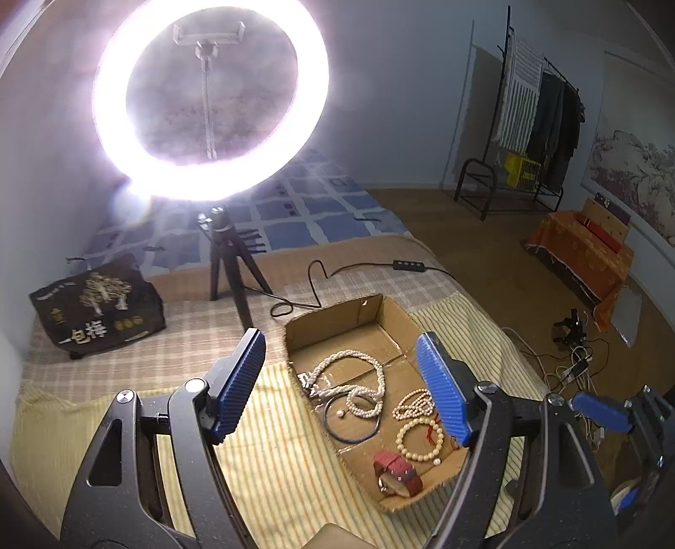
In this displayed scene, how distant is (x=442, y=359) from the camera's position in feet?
0.30

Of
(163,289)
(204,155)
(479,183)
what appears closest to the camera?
(204,155)

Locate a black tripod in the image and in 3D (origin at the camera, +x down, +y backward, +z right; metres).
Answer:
[230,271], at (0.006, -0.332, -0.146)

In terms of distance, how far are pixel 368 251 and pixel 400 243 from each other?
0.10m

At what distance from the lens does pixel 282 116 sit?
0.810 feet

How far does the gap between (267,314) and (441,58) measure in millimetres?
1968

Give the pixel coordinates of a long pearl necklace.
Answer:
[358, 363]

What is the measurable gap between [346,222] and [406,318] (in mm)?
417

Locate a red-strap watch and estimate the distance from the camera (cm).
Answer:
(397, 468), 18.6 cm

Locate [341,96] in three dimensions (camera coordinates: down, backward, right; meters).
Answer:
(-1.037, -1.349, 0.020)

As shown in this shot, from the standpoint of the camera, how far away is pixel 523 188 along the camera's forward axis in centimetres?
168.5

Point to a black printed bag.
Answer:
(96, 305)

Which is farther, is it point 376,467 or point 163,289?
point 163,289

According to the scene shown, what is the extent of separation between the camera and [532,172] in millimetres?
1621

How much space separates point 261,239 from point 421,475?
0.57 metres

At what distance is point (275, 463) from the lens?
0.749ft

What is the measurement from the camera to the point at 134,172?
20.3 cm

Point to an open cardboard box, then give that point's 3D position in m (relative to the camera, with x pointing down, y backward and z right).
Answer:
[330,314], at (0.066, -0.357, -0.011)

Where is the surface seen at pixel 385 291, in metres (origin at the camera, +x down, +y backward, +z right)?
(0.045, -0.481, 0.088)

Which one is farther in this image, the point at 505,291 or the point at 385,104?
the point at 385,104

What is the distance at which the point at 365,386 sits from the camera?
32.0 cm

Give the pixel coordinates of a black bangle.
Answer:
[337, 431]

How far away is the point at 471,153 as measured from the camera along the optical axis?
1.88m
